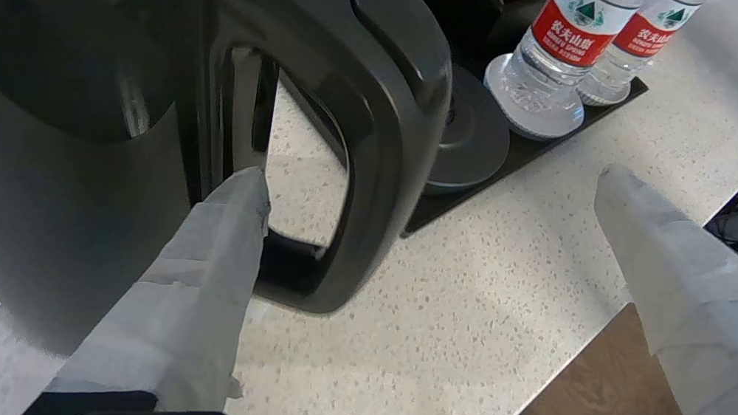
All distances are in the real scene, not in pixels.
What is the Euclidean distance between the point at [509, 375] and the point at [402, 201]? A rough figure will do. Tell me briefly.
Just about 22 cm.
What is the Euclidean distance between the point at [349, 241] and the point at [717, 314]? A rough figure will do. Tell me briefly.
Just about 10 cm.
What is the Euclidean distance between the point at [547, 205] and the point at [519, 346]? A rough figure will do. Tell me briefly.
Just about 13 cm.
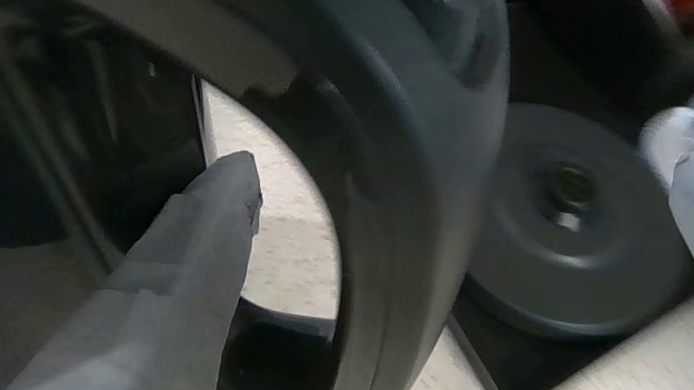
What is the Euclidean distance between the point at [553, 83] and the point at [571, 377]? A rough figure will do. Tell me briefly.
Just about 19 cm.
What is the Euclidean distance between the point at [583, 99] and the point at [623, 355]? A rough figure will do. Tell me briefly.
Just about 17 cm.
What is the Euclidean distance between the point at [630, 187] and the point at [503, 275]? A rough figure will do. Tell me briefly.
Just about 10 cm.
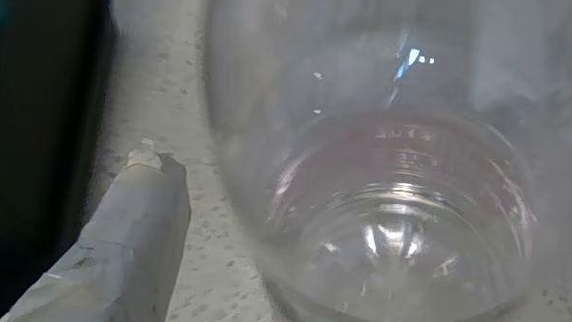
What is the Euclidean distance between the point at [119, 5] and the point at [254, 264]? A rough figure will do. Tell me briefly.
Just about 15 cm.
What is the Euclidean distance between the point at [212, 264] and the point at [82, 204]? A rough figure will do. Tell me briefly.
Just about 6 cm.
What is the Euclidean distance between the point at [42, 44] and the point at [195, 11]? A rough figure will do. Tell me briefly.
Just about 9 cm.
